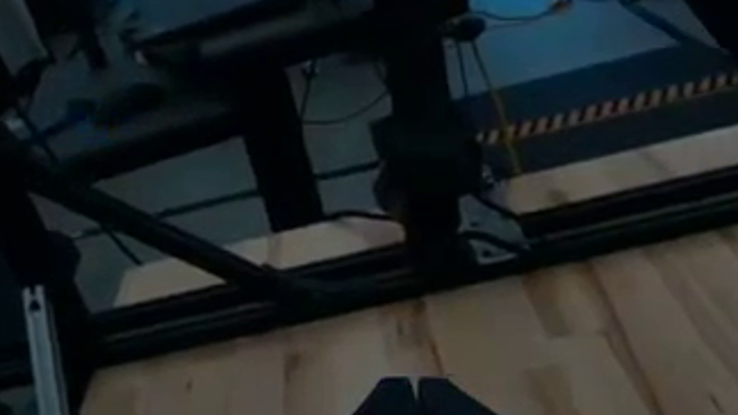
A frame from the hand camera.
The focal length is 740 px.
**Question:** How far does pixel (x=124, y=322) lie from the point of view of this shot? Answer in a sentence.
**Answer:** Measured from the camera, pixel (x=124, y=322) is 29.2 inches away.

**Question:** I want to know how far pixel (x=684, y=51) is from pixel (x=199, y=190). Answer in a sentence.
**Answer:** Between pixel (x=684, y=51) and pixel (x=199, y=190), the distance is 82.2 inches.

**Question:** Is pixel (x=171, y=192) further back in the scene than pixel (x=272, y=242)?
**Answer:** Yes

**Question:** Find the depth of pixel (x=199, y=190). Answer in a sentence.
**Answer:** The z-distance from the camera to pixel (x=199, y=190) is 115.4 inches.

